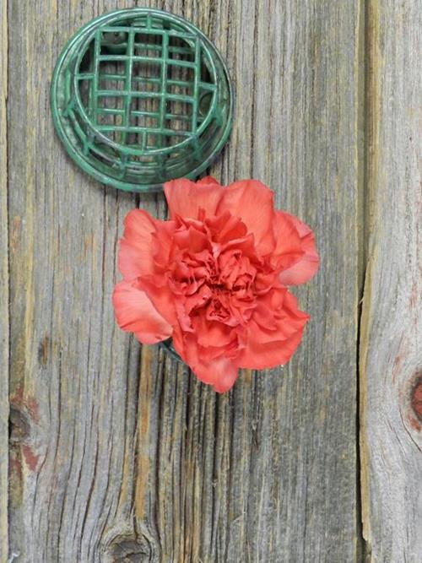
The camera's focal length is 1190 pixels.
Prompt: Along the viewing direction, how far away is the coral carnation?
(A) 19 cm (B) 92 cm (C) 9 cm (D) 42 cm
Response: (D)

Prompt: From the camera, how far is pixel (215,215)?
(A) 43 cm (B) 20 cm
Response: (A)

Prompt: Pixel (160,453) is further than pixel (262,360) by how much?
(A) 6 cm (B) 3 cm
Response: (A)

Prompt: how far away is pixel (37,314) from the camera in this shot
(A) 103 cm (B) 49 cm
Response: (B)

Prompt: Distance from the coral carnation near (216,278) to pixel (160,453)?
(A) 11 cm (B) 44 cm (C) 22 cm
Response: (A)

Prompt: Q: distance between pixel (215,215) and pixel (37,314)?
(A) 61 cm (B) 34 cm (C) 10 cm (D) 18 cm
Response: (C)

